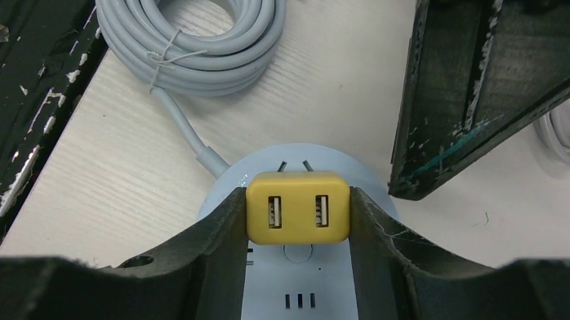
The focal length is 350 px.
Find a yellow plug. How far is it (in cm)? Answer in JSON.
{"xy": [298, 201], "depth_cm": 13.1}
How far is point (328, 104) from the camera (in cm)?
25.8
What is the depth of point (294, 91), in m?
0.253
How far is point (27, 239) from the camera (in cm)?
21.6
